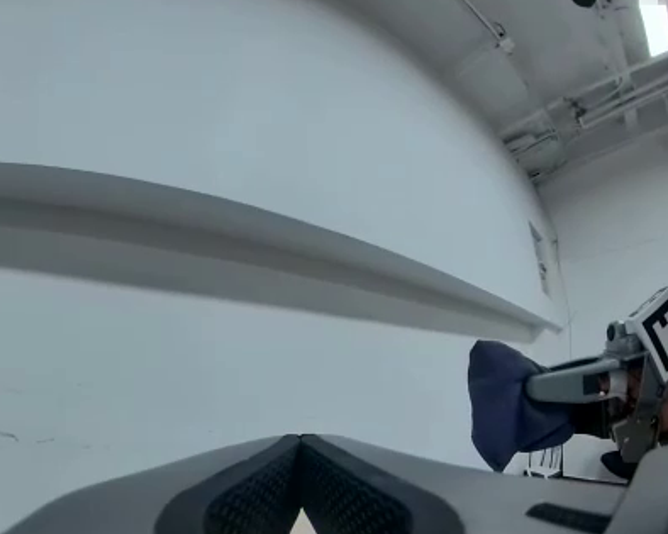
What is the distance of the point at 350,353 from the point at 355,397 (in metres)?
0.128

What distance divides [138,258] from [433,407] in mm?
1034

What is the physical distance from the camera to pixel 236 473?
62 mm

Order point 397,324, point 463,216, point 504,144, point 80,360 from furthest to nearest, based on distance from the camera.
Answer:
point 504,144
point 463,216
point 397,324
point 80,360

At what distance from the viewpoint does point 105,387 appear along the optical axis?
341 mm

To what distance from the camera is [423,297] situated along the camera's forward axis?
95.7 centimetres

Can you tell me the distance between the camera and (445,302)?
1.044m

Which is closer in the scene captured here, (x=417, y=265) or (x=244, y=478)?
(x=244, y=478)

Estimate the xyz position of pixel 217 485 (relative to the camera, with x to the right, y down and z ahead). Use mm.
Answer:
(-33, 65, 54)

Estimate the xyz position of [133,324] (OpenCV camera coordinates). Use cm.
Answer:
(-40.2, 10.4, 41.0)

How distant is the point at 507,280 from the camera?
1.147m

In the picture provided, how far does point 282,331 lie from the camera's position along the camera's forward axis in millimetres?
597

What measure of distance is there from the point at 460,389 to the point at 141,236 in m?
1.235

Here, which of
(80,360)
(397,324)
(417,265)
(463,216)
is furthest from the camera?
(463,216)

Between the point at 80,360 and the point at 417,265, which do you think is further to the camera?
the point at 417,265

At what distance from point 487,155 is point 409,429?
5.666 ft

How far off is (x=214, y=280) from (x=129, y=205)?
24.0cm

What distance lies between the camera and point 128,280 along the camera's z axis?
428mm

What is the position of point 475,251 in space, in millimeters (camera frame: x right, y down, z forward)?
(561, -73, 982)

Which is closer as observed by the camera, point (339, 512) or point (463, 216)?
point (339, 512)

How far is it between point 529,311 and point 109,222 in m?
1.839

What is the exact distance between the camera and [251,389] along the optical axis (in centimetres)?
51.1

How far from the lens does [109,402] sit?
1.098 ft
